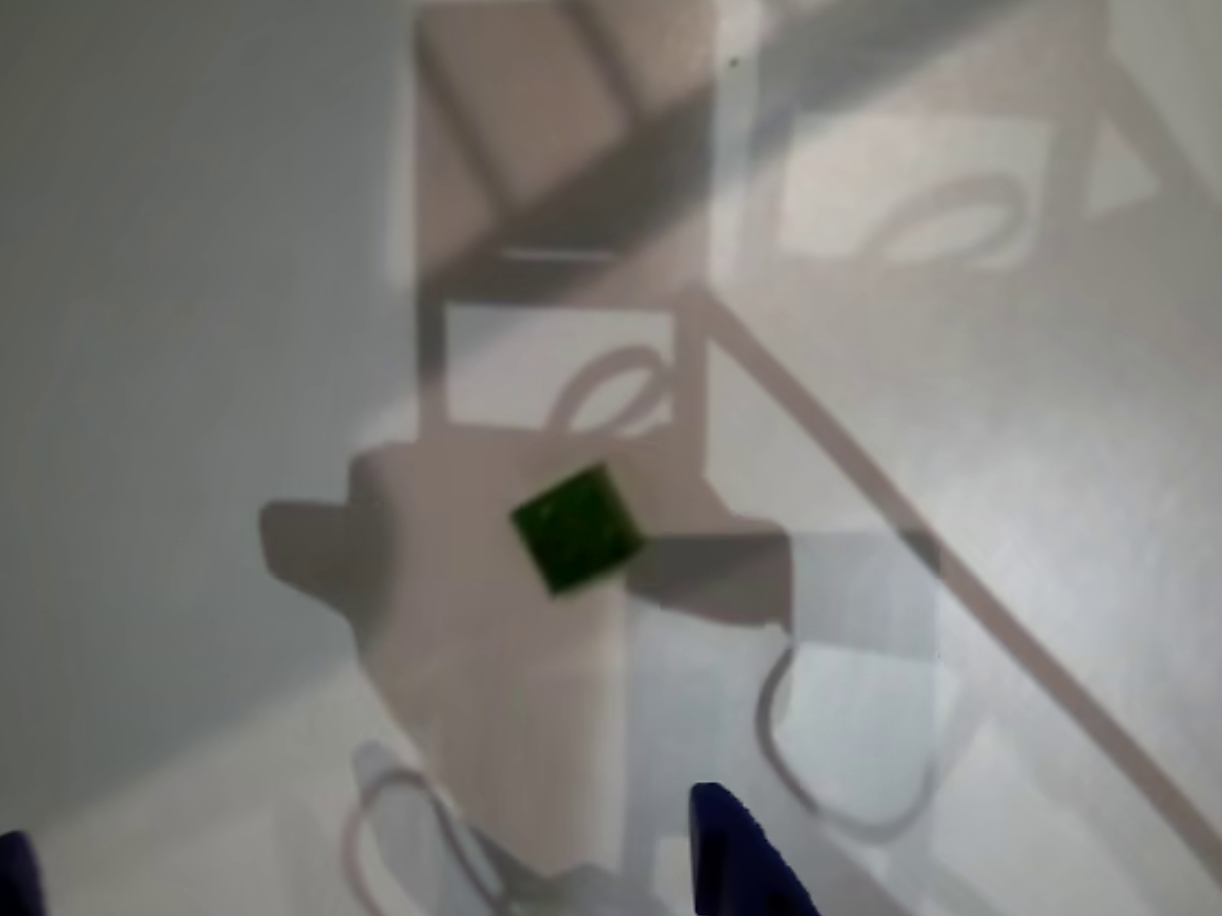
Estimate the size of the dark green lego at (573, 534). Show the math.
True size ≈ 2.0 cm
Opposite edges: (532, 557), (624, 506)
Apparent size = √((624 - 532)² + (557 - 506)²) = 105 px
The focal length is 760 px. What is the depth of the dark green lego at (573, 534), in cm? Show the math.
Depth = focal length · true size / apparent size = 760 · 2.0 / 105 = 14.5 cm
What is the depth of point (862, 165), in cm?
11.9
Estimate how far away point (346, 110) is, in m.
0.136
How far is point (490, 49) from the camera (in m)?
0.129
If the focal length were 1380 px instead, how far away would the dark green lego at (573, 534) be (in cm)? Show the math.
Depth = focal length · true size / apparent size = 1380 · 2.0 / 105 = 26.3 cm
